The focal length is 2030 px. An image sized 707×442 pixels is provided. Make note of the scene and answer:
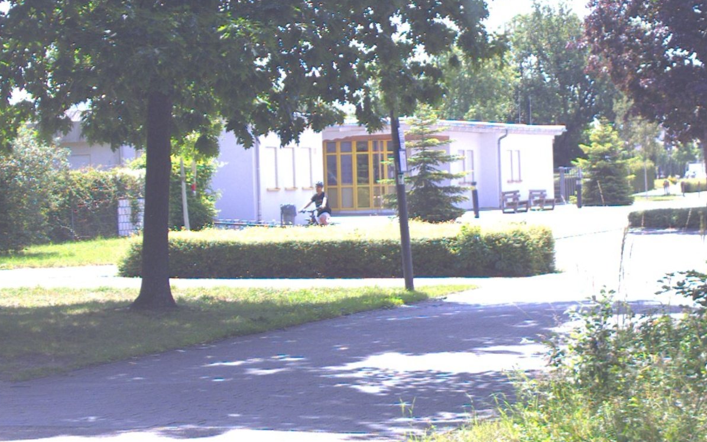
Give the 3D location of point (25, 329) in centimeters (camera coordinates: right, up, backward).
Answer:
(-368, -121, -2267)

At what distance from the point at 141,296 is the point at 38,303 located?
2.01 m

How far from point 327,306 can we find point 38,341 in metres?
5.30

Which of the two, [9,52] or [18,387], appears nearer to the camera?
[18,387]

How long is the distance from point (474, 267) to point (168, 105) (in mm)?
9083

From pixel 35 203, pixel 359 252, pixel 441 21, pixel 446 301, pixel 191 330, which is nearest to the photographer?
pixel 191 330

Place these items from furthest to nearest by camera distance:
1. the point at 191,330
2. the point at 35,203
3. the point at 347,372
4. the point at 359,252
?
the point at 35,203
the point at 359,252
the point at 191,330
the point at 347,372

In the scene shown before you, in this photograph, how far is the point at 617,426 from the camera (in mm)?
10376

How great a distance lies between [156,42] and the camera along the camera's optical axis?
70.7 feet

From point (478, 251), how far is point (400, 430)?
767 inches

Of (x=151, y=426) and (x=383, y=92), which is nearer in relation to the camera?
(x=151, y=426)

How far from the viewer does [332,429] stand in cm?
1399

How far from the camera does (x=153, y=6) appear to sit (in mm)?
22579

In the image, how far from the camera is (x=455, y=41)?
25745 mm

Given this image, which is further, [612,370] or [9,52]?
[9,52]

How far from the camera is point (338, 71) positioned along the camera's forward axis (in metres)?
23.8

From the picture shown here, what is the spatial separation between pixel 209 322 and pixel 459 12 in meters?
5.25

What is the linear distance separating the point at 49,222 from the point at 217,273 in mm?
9971

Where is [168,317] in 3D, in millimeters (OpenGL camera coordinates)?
(-2250, -1163, -24563)

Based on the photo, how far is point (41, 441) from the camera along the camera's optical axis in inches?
532

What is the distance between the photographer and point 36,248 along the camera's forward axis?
42.4 m

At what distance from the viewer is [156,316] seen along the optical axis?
80.6 feet

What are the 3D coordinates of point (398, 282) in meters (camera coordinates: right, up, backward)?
(0.68, -0.92, -30.62)
